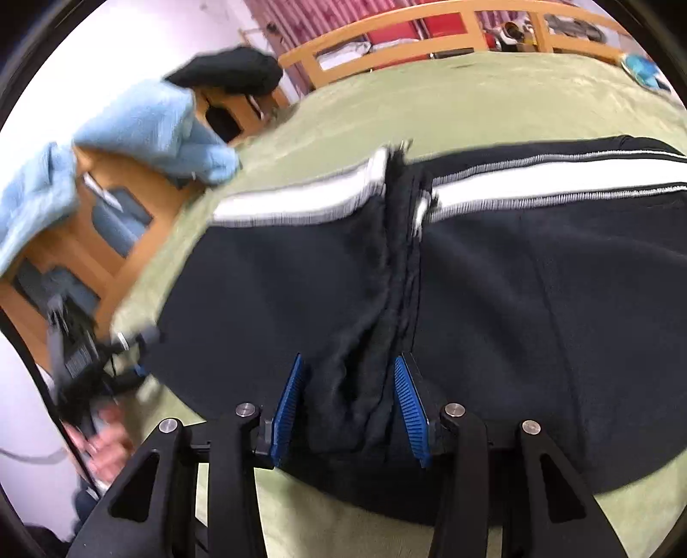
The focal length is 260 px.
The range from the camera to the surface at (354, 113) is 49 cm.
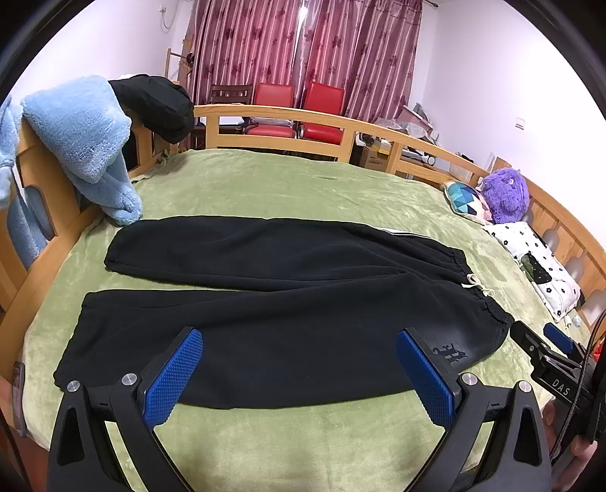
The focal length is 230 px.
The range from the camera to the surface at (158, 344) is 29 cm.
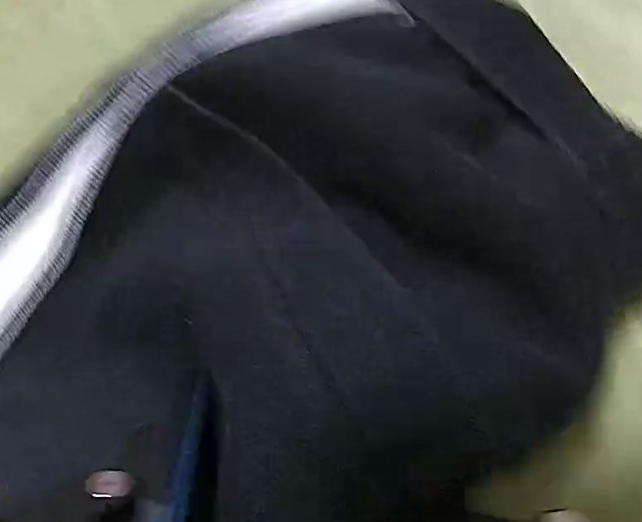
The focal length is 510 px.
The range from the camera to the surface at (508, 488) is 14 cm.
